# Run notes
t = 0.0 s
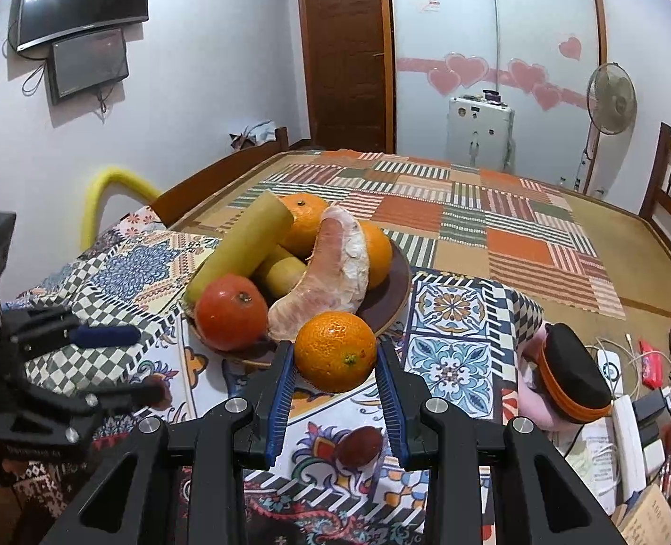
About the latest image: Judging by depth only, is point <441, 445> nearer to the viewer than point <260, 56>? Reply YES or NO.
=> YES
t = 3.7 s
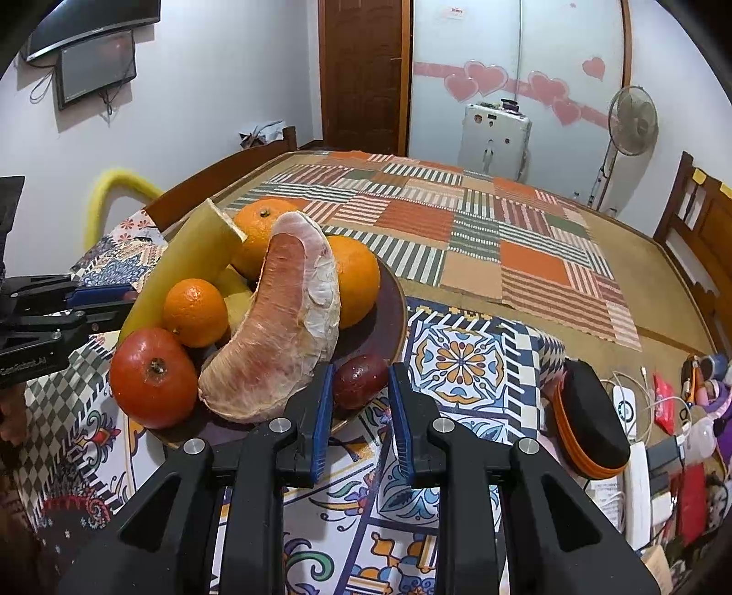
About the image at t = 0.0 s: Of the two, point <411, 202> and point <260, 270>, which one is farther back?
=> Between point <260, 270> and point <411, 202>, the one that lies farther from the camera is point <411, 202>.
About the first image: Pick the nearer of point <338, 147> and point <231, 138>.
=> Measured from the camera, the closer of point <338, 147> and point <231, 138> is point <231, 138>.
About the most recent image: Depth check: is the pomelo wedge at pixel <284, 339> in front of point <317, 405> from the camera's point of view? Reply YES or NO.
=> NO
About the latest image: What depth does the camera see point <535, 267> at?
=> The range from the camera to point <535, 267> is 55 centimeters.
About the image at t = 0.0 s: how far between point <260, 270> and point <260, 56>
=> The 3D distance between point <260, 270> and point <260, 56> comes to 241 centimeters.
